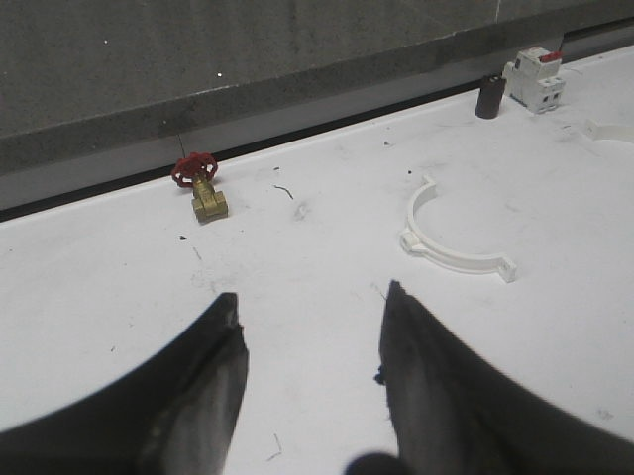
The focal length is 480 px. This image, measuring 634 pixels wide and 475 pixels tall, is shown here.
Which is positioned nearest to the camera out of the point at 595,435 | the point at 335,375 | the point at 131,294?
the point at 595,435

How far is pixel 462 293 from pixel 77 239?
1.265 ft

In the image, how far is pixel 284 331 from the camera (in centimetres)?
41.6

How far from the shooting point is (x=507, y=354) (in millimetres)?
393

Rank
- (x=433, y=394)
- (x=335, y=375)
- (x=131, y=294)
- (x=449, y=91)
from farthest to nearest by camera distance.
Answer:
(x=449, y=91)
(x=131, y=294)
(x=335, y=375)
(x=433, y=394)

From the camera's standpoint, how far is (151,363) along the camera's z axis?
8.4cm

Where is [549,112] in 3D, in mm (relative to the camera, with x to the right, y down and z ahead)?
(313, -140, 663)

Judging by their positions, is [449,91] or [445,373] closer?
[445,373]

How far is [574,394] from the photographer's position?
0.37 m

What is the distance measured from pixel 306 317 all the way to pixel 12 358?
0.801 ft

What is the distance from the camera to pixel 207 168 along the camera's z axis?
548 millimetres

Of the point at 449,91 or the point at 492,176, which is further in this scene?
the point at 449,91

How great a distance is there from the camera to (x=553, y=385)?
14.69 inches

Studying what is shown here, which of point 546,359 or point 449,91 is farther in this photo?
point 449,91

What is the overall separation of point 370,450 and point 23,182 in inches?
17.33

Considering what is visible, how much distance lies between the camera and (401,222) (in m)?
0.51

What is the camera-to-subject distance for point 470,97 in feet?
2.28

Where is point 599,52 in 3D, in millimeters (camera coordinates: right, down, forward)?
(457, -264, 795)

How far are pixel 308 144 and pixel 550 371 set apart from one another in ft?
1.22

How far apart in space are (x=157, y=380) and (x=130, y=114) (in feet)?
1.60

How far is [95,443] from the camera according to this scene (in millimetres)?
62

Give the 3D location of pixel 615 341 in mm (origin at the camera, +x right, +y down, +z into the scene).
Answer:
(243, 103, 400)

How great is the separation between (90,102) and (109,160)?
0.214 ft
